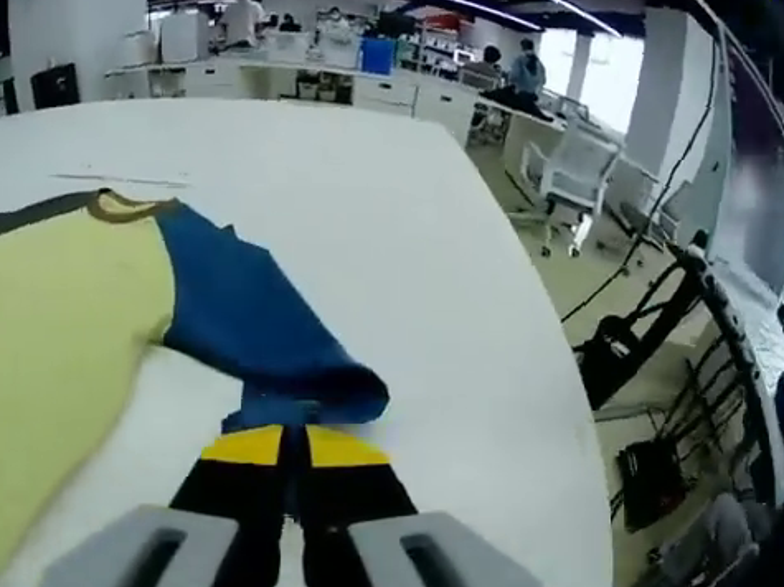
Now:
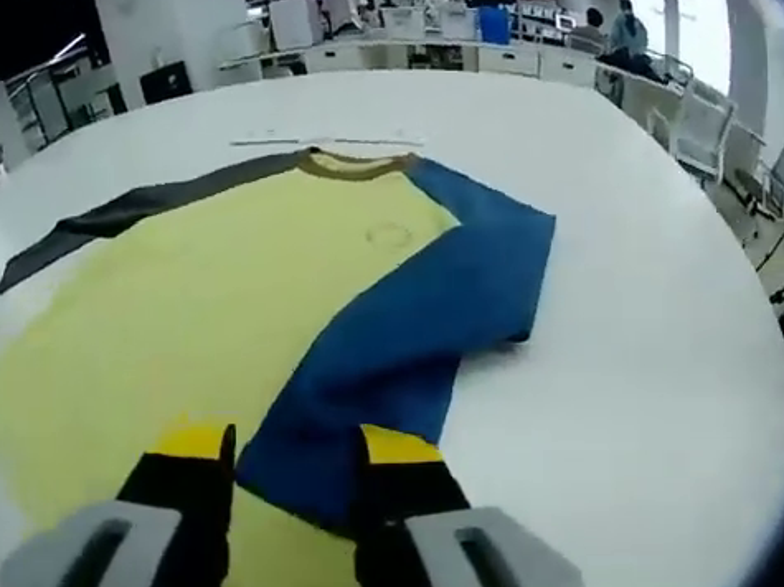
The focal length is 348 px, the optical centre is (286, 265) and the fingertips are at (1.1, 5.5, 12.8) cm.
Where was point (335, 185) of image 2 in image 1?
[104, 228]
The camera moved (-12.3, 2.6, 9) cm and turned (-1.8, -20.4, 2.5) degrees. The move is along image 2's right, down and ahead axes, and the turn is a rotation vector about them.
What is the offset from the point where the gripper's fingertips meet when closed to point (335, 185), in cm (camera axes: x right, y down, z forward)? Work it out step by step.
Same point in image 1: (104, 228)
Lens distortion: too large to triangulate
Estimated depth ≈ 32.8 cm
Right of the camera ≈ 4.8 cm
Down from the camera ≈ -7.7 cm
From the fingertips = (right, down, depth) - fingertips = (4.8, -7.7, 32.8) - (1.1, 5.5, 12.8) = (3.7, -13.2, 20.0) cm
Between the fingers? no
